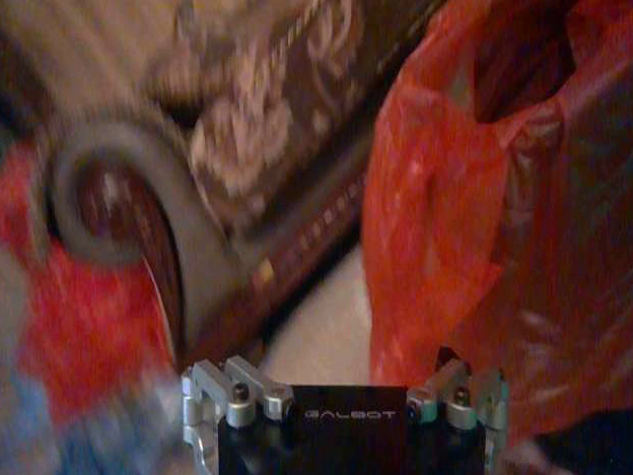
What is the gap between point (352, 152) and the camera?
0.83 metres

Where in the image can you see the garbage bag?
[471,195]

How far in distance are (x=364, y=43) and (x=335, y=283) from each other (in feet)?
1.45

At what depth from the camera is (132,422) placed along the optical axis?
0.90m

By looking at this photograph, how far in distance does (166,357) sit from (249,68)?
589mm

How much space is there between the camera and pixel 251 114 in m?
0.70

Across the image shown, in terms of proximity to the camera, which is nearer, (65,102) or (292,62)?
(292,62)

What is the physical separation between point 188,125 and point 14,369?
2.880ft

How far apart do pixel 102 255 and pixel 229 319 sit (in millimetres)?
308

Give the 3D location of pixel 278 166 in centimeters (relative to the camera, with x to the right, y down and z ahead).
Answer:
(-8.2, -11.4, 71.9)

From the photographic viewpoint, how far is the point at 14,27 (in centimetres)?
193.7

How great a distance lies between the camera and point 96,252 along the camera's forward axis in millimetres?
759

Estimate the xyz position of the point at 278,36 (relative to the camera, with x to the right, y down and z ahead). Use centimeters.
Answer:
(-8.1, -32.4, 71.1)

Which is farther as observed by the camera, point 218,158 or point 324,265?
point 324,265

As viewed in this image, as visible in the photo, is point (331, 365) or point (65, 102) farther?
point (65, 102)

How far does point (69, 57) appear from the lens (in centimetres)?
198.3

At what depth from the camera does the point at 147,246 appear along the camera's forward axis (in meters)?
0.78

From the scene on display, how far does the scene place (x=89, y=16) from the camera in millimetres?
1963
